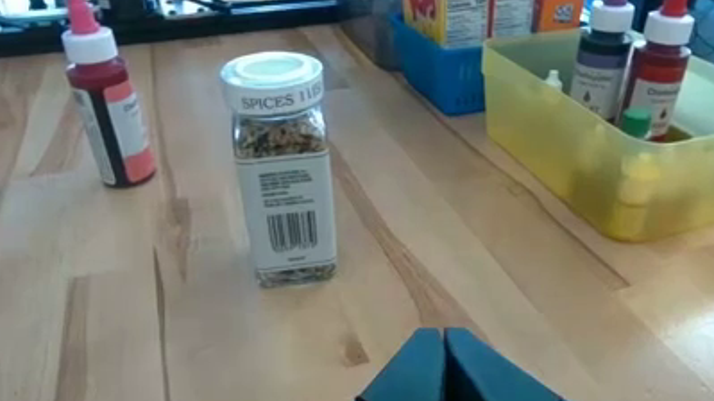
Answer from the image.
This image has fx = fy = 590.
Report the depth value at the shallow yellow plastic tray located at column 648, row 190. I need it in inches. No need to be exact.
It's about 12 in away.
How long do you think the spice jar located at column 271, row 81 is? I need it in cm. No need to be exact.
That's around 11 cm.
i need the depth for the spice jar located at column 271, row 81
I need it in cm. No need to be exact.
The depth is 24 cm.
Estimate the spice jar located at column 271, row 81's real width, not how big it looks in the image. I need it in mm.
I'd put it at 40 mm.
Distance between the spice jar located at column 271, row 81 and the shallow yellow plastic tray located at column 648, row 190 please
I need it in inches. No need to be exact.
Approximately 8 in.
